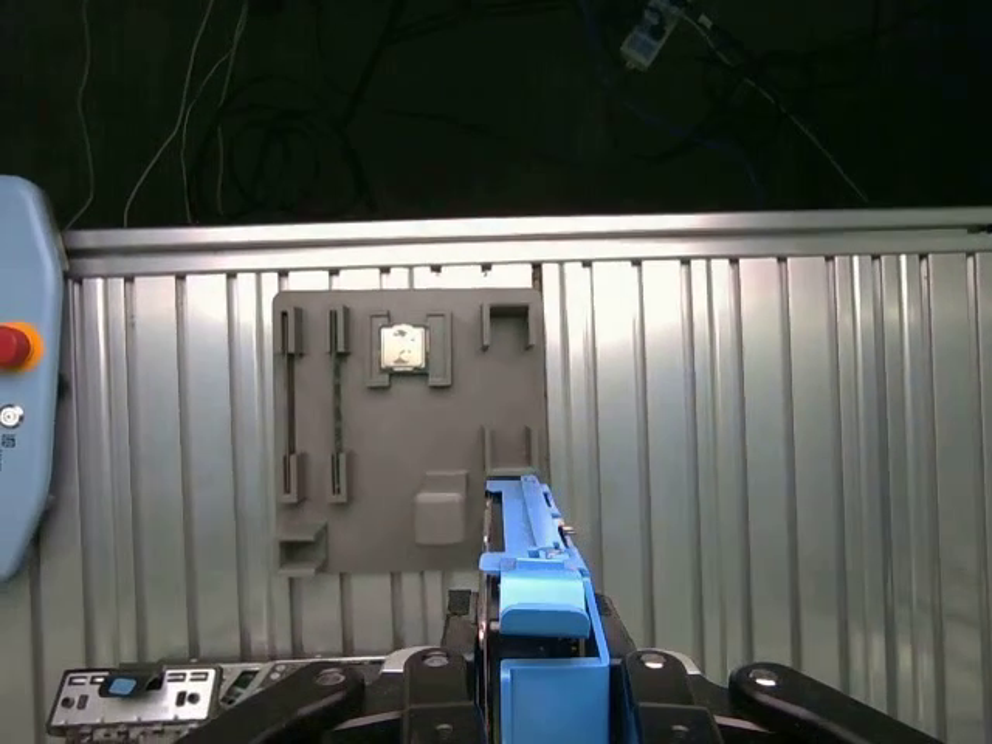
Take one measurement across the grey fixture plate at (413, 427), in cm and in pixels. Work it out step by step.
Real span ≈ 21.8 cm
Opposite edges: (410, 289), (410, 571)
Span in pixels = 571 − 289 = 282 px
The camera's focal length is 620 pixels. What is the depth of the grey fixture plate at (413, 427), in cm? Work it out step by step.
Depth = focal length × real span / span in pixels = 620 × 21.8 / 282 = 47.9 cm
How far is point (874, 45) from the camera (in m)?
1.353
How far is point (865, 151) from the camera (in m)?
1.358
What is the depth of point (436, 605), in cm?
47.8
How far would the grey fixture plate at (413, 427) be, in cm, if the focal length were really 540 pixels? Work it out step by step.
Depth = focal length × real span / span in pixels = 540 × 21.8 / 282 = 41.7 cm
